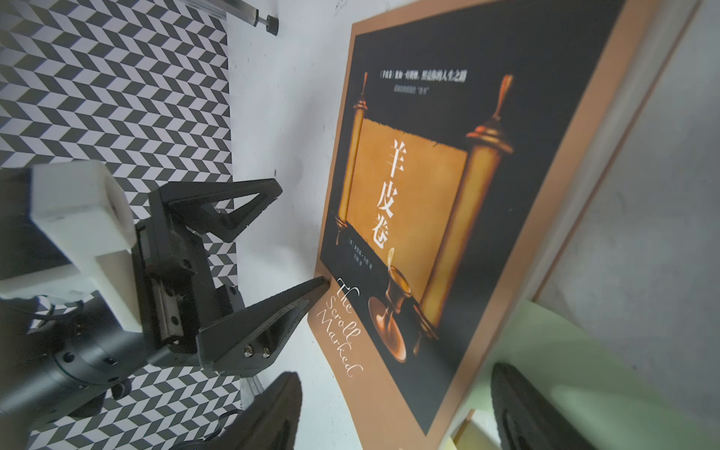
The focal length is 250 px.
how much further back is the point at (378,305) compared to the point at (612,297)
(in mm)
71
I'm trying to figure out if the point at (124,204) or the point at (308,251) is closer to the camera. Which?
point at (124,204)
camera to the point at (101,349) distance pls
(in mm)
158
